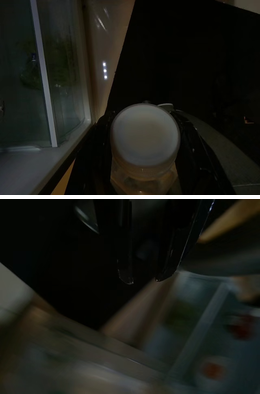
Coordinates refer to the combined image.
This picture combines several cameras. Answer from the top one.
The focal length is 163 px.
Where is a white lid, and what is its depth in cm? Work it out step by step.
Location: (145, 136)
Endpoints: (111, 134), (179, 134)
Size in the image = 179 − 111 = 68 px
Physical size ≈ 3.4 cm
Depth = focal length × physical size ÷ size in the image = 163 × 3.4 ÷ 68 = 8.1 cm
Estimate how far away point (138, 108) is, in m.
0.091
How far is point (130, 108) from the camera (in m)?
0.091
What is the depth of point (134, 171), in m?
0.077
